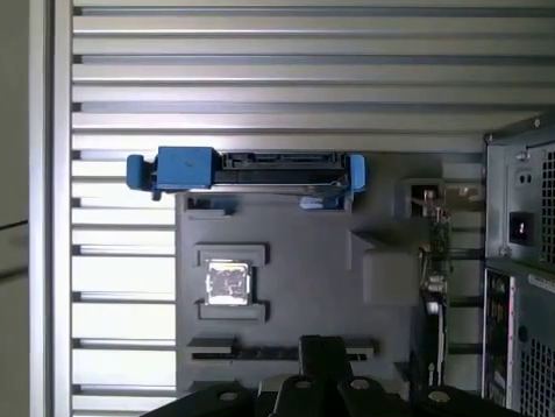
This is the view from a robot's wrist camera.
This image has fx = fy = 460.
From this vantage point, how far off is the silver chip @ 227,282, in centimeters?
36.2
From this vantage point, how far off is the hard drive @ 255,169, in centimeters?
22.5
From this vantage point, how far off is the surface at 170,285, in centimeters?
38.2
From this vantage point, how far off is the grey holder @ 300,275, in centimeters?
37.1
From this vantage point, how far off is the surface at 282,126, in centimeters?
37.7
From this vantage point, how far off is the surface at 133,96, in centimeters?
38.3
